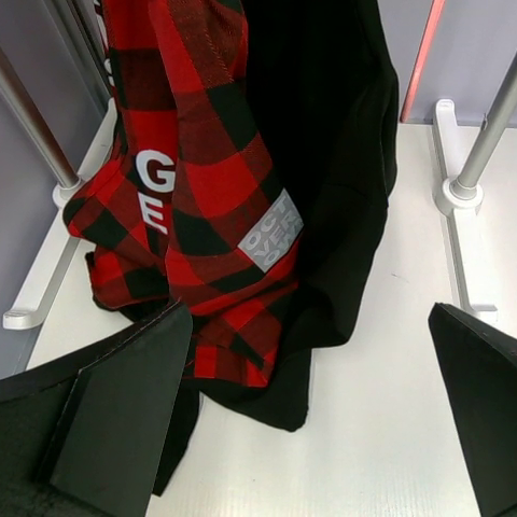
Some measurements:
1. you're the gripper. is the red-and-black check shirt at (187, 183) less than 170 mm from your fingertips?
(A) Yes
(B) No
A
